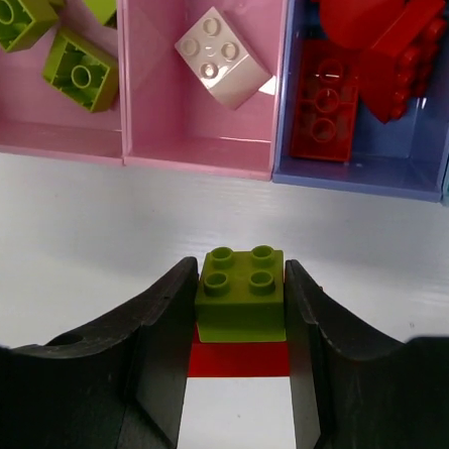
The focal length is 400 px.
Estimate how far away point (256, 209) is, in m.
0.267
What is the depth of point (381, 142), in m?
0.234
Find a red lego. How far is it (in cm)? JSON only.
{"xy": [396, 68], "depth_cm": 16.9}
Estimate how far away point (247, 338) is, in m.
0.141
